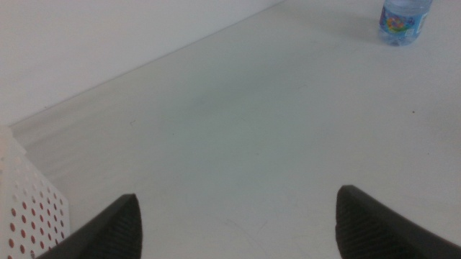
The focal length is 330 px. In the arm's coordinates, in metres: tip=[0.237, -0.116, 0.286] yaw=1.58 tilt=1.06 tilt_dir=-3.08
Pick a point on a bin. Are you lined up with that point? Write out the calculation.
Bin: pixel (29, 208)
Spot straight below the gripper: below the image
Gap right in the image ≈ -0.235 m
Gap up in the image ≈ 0.107 m
Image right, in the arm's axes = (cos(yaw), sin(yaw)) = (cos(1.58), sin(1.58)) = (-0.009, 1.000)
Image up, in the arm's axes = (-sin(yaw), cos(yaw)) = (-1.000, -0.009)
Move = gap right × image right + gap up × image up = -0.235 × (-0.009, 1.000) + 0.107 × (-1.000, -0.009) = (-0.105, -0.236) m
Target = tip + move = (0.237, -0.116) + (-0.105, -0.236) = (0.132, -0.352) m
Length of the move = √((-0.105)² + (-0.236)²) = 0.258 m
Lined up (within 0.02 m)? 0.258 ≥ 0.02, so no
